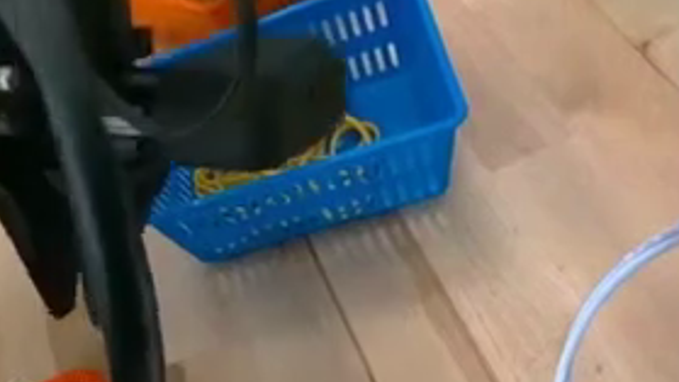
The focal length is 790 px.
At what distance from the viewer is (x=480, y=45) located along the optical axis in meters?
0.445

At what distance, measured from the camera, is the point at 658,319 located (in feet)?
1.067

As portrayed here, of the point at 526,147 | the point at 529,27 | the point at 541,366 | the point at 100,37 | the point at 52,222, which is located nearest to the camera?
the point at 100,37

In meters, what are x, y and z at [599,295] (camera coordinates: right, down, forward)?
(0.084, 0.036, 0.281)

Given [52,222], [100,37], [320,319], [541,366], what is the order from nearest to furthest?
[100,37] → [52,222] → [541,366] → [320,319]

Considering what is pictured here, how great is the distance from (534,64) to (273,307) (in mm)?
179

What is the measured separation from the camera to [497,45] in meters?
0.442

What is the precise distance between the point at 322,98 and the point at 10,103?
0.286 feet

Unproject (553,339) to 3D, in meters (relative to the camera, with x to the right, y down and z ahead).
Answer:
(0.083, 0.060, 0.330)

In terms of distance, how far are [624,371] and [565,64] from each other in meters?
0.166

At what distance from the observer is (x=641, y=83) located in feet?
1.317

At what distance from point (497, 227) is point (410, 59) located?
110mm

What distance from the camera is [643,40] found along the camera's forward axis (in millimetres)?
418

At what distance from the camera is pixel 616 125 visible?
390mm

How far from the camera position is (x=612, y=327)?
0.327 meters

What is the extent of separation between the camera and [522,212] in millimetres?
372

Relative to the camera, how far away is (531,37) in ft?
1.438

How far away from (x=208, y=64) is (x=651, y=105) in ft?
0.790

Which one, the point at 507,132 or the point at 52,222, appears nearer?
the point at 52,222

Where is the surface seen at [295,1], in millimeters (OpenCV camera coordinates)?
(-30, -115, 502)

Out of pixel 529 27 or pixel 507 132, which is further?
pixel 529 27

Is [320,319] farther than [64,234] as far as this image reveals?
Yes

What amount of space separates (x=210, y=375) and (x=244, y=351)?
19mm
